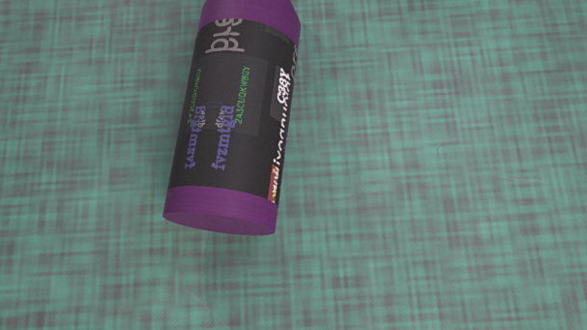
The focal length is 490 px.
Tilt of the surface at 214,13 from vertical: 56°
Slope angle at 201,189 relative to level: 12°
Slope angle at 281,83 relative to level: 57°
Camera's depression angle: 73°
